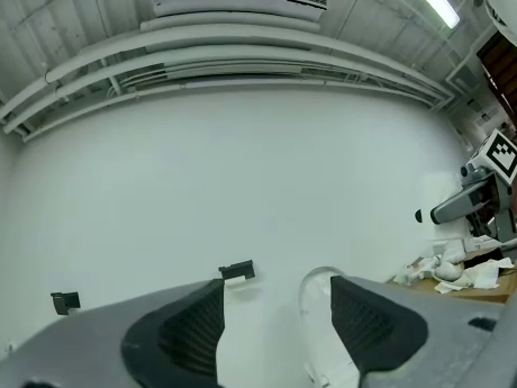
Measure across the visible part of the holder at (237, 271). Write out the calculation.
Physical span ≈ 17.9 cm
Opposite edges: (221, 276), (253, 268)
Span in pixels = sqrt((253 - 221)^2 + (276 - 268)^2) = 33 px
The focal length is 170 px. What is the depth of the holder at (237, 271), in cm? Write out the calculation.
Depth = focal length * physical span / span in pixels = 170 * 17.9 / 33 = 92.2 cm
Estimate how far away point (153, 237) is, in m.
0.834
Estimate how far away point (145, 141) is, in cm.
103.5
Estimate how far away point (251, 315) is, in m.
0.799
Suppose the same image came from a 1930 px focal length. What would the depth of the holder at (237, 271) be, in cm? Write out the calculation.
Depth = focal length * physical span / span in pixels = 1930 * 17.9 / 33 = 1046.9 cm
